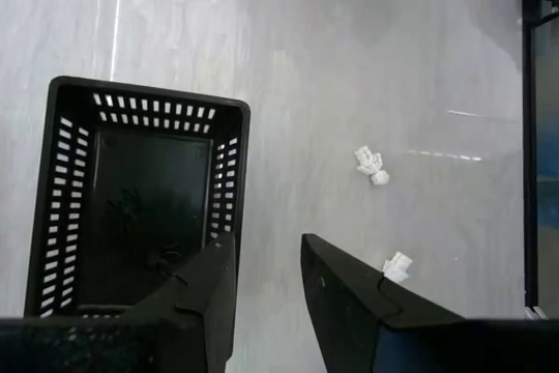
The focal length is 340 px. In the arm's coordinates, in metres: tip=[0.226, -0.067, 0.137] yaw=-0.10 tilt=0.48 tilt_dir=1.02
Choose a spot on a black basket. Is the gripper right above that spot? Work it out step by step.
Black basket: at (138, 197)
Spot straight below the gripper: (212, 230)
Gap right in the image ~ -0.052 m
Gap up in the image ~ 0.024 m
Image right, in the arm's axes = (cos(yaw), sin(yaw)) = (cos(-0.10), sin(-0.10)) = (0.995, -0.100)
Image up, in the arm's axes = (-sin(yaw), cos(yaw)) = (0.100, 0.995)
Move = gap right * image right + gap up * image up = -0.052 * (0.995, -0.100) + 0.024 * (0.100, 0.995) = (-0.049, 0.029) m
Target = tip + move = (0.226, -0.067) + (-0.049, 0.029) = (0.177, -0.038) m
Length of the move = sqrt((-0.049)**2 + 0.029**2) = 0.057 m
Lined up (within 0.02 m)? 0.057 >= 0.02, so no
